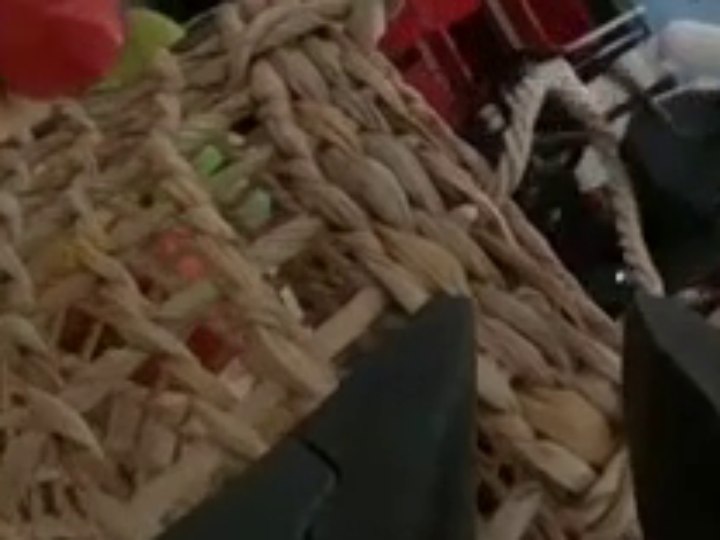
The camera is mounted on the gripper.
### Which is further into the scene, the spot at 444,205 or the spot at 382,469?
The spot at 444,205

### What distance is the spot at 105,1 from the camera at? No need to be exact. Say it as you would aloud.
Sixty-one centimetres

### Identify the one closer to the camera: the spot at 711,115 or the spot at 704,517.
The spot at 704,517

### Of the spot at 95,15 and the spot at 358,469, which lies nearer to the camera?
The spot at 358,469

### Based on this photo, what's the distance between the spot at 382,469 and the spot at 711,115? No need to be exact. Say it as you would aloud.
Fifty-nine centimetres

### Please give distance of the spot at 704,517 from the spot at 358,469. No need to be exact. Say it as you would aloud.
Three centimetres

